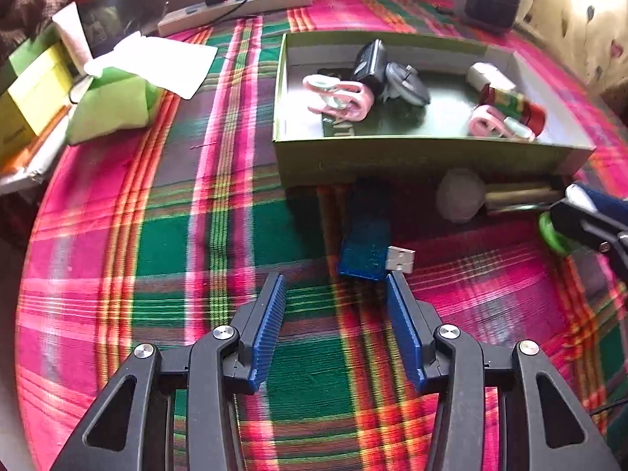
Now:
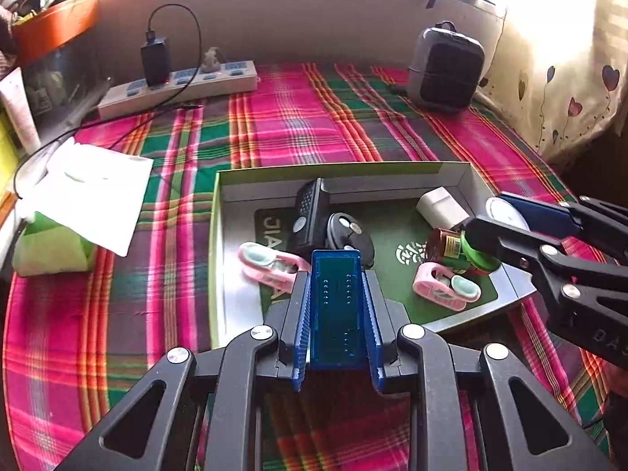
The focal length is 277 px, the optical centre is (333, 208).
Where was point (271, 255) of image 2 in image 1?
[335, 83]
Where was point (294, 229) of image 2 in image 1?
[355, 72]
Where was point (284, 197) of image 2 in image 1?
[344, 61]
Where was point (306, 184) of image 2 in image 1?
[364, 46]
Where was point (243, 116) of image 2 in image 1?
[301, 18]
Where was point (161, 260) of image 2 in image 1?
[224, 107]
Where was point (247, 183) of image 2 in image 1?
[310, 46]
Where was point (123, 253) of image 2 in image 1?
[188, 97]
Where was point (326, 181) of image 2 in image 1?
[383, 45]
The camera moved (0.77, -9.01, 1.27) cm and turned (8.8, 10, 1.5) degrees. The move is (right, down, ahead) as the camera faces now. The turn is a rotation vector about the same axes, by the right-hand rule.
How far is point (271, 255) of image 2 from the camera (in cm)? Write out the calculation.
Same point in image 1: (335, 83)
Lens distortion: too large to triangulate
Depth: about 17.5 cm
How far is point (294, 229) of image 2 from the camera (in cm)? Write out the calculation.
Same point in image 1: (355, 72)
Lens distortion: too large to triangulate
Depth: about 19.7 cm
